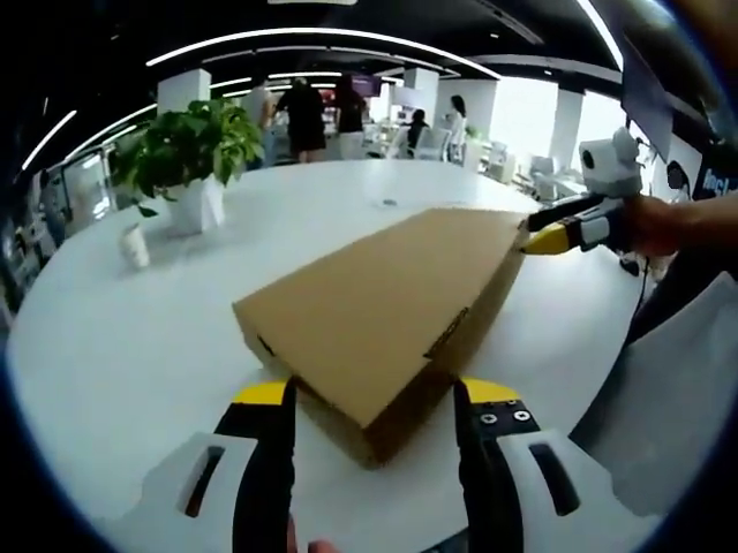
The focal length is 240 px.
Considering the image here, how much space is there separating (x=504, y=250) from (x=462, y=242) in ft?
0.118

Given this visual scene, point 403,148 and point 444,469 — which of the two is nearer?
point 444,469

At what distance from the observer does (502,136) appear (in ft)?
14.613

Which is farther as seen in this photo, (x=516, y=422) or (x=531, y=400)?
(x=531, y=400)

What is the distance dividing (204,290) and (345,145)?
281.7cm

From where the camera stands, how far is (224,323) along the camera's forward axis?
267 mm

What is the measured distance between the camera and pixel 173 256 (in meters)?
0.372

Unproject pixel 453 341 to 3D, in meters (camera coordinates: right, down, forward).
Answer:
(0.037, 0.032, 0.113)

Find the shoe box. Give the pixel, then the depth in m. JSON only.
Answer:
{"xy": [392, 310], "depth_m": 0.128}

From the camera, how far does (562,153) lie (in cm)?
337.5

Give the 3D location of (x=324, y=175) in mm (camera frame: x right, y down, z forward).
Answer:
(-187, -356, 806)

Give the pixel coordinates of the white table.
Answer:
(138, 345)

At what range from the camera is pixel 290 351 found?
0.358ft

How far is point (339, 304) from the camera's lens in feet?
0.446

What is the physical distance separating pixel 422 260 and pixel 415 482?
0.184m

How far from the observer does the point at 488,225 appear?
0.754 ft

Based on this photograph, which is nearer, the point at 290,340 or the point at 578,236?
the point at 290,340

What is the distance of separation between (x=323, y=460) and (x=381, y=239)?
0.203 meters

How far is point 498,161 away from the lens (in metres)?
4.045
